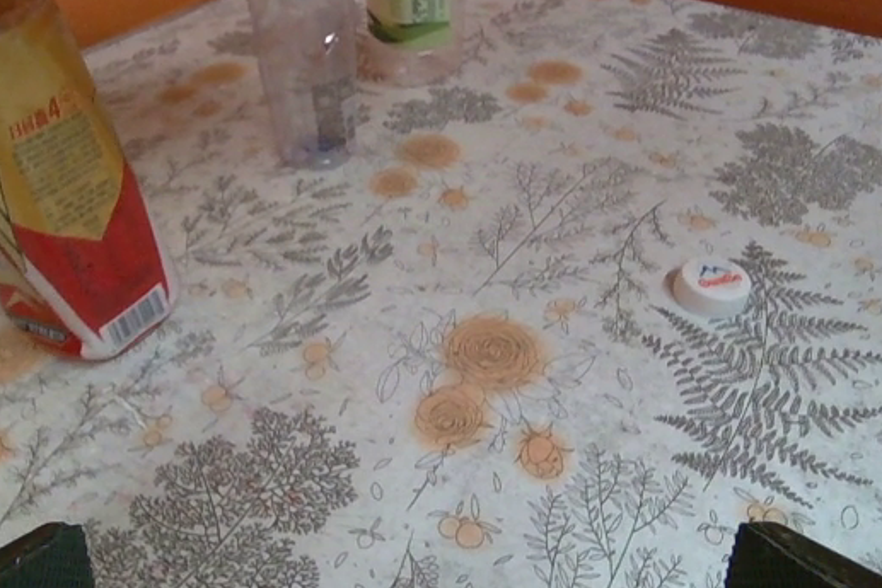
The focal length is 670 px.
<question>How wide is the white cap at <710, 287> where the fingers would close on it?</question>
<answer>3.2 centimetres</answer>
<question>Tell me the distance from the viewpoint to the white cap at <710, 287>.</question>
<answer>30.3 centimetres</answer>
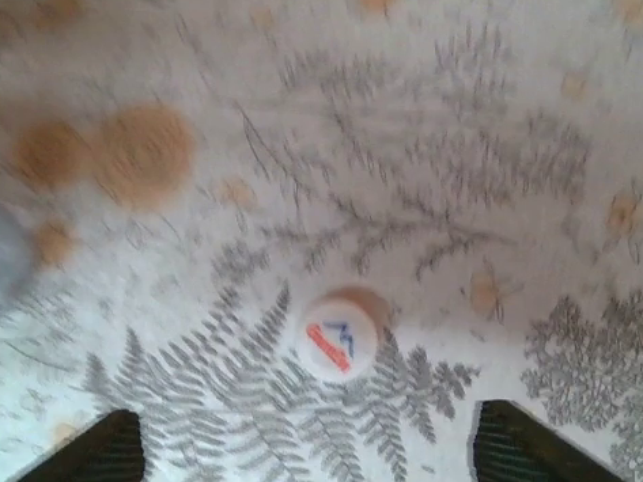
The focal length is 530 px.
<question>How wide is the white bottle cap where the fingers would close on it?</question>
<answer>3.1 centimetres</answer>
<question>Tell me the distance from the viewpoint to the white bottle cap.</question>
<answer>19.8 centimetres</answer>
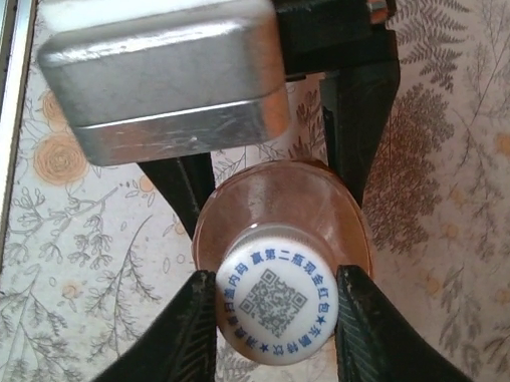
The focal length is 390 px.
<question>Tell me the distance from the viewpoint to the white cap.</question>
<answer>8.6 centimetres</answer>
